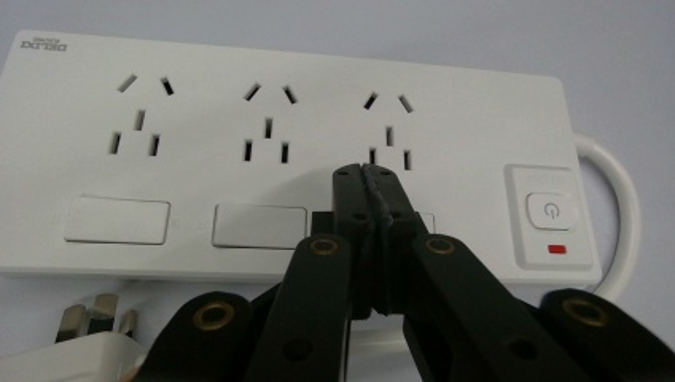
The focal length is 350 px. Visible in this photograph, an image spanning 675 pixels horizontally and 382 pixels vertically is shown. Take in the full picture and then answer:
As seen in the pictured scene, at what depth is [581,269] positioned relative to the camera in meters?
0.120

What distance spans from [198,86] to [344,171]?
66 millimetres

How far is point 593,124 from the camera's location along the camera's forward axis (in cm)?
16.9

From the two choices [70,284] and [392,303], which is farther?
[70,284]

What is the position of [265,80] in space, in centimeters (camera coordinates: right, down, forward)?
(-2.7, -4.2, 12.9)

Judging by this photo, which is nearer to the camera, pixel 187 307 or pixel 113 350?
pixel 187 307

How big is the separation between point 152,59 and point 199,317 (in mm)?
107

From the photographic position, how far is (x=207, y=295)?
63mm

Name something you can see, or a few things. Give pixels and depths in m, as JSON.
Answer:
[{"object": "power button", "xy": [548, 212], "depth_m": 0.123}]

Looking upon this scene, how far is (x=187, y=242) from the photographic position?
109 millimetres

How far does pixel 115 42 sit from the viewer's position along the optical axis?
0.417 feet

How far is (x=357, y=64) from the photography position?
0.446 feet

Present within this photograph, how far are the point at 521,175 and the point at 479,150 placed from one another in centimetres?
1.7

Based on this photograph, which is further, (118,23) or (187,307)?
(118,23)

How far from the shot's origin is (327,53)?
165 mm

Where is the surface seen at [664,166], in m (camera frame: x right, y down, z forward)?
(0.158, -0.012, 0.166)

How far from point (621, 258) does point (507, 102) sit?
0.273 ft

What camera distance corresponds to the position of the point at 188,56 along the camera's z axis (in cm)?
12.9
